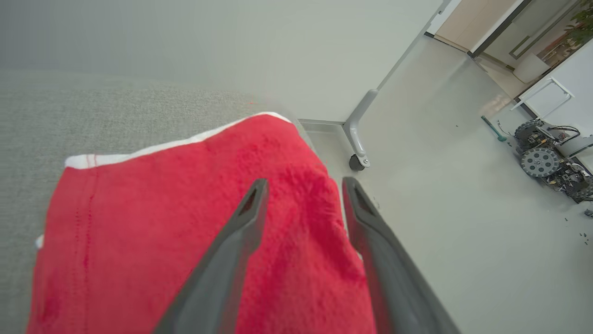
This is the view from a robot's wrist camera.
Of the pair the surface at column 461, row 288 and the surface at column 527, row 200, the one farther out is the surface at column 527, row 200.
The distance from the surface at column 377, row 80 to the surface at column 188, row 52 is 55.7cm.
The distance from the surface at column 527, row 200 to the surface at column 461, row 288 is 95.8cm.
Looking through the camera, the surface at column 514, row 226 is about 108.2cm away.
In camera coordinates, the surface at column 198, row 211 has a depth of 16.7cm.
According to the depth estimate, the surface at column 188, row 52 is 49.3cm from the camera.
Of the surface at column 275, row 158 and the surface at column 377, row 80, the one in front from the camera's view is the surface at column 275, row 158.
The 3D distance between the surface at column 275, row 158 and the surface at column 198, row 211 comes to 7.6cm.
